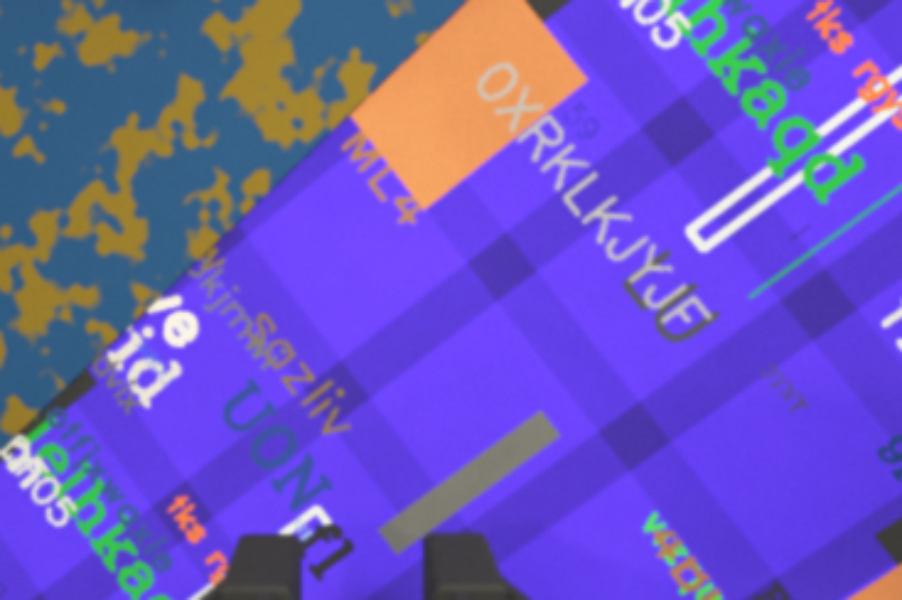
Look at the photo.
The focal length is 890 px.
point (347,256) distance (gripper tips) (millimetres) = 64
